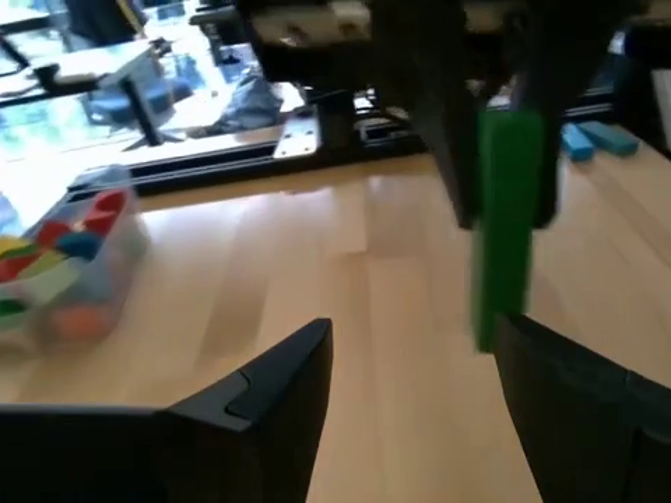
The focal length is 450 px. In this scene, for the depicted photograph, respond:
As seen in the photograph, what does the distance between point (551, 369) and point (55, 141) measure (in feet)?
11.871

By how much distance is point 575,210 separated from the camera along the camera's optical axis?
1.379ft

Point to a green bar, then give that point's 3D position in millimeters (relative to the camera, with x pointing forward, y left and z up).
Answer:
(506,229), at (118, -46, 6)

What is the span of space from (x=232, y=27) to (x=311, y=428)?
981 millimetres

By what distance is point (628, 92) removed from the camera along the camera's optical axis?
0.519m

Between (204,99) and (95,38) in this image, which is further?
(204,99)

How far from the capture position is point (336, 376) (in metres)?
0.319

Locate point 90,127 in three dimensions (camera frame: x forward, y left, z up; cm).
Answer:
(302.7, 159.9, 80.9)

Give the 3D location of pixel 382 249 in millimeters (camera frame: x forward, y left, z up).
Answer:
(428, -45, 2)

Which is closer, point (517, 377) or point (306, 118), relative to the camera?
point (517, 377)

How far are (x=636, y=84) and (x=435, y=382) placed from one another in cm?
44.9

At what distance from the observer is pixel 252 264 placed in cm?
44.5

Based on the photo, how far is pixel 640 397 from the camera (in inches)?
2.42

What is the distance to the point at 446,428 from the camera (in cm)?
27.2

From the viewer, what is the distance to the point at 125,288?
0.440 m

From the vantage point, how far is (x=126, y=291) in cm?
44.2

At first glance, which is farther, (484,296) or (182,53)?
(182,53)

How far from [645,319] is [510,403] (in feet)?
0.920
